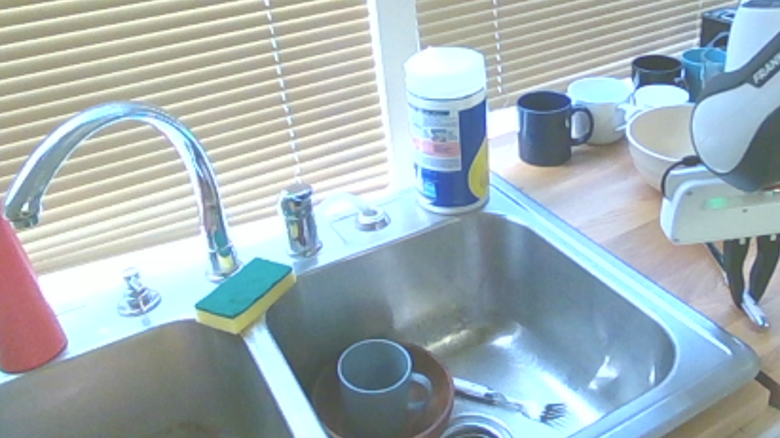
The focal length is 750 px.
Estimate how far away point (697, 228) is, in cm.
77.2
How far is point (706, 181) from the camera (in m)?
0.753
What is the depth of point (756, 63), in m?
0.569
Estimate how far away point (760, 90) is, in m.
0.565
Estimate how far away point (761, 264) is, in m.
0.807
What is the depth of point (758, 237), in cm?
80.2
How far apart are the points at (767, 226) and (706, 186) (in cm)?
8.7
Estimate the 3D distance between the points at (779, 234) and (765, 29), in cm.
24.4
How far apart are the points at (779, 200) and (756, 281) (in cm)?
10.7
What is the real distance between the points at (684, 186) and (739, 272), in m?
0.136
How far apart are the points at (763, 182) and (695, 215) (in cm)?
17.8
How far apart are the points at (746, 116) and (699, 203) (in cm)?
20.6
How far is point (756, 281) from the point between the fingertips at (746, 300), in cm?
3.3
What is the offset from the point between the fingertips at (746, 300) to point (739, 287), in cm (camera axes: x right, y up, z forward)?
-1.7, 2.0, -2.3
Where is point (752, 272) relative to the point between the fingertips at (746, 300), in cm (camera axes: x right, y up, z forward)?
0.1, 3.5, -1.3
